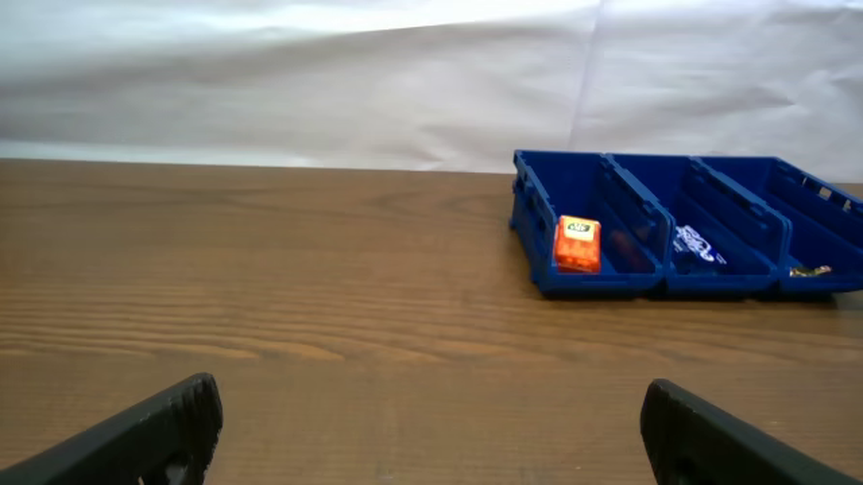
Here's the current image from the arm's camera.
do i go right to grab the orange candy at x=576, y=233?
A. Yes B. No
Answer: A
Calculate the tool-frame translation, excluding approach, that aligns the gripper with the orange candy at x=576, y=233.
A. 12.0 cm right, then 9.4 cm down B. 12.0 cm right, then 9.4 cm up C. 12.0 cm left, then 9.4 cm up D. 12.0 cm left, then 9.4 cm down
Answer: A
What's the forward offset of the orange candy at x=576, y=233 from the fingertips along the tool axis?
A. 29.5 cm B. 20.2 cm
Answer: A
